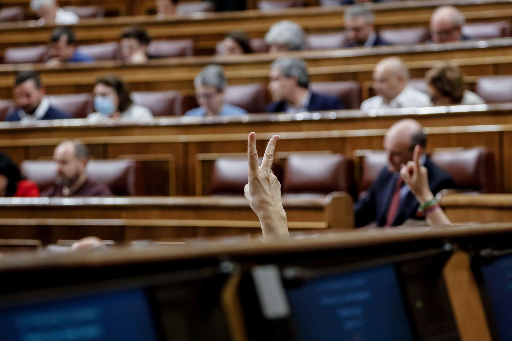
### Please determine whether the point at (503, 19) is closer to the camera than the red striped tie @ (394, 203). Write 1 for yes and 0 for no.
0

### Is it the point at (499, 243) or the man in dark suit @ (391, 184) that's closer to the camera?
point at (499, 243)

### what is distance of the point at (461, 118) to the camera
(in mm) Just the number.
5028

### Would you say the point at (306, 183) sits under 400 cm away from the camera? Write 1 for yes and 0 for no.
0

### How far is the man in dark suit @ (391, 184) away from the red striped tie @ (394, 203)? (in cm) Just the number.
14.2

